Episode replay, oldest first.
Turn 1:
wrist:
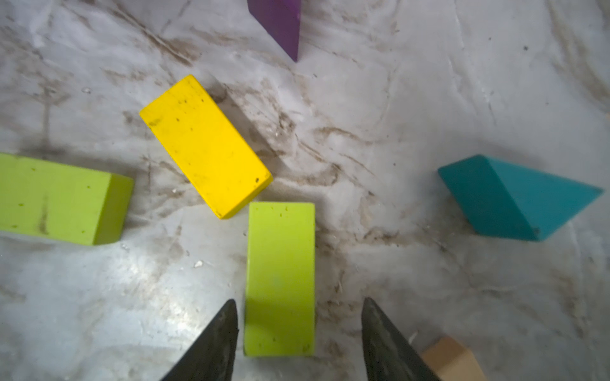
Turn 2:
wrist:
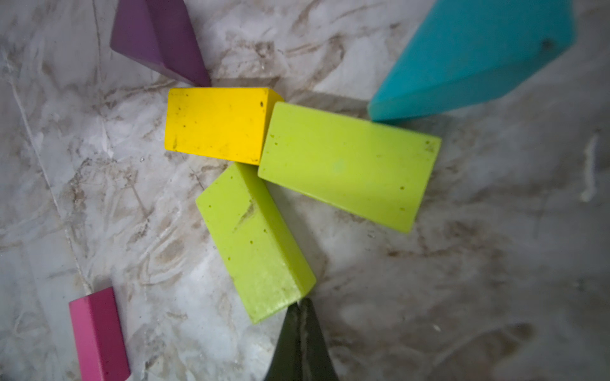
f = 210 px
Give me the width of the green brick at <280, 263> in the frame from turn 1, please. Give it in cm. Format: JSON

{"value_cm": 2.9}

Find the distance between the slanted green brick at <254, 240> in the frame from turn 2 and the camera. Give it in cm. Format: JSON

{"value_cm": 8.9}

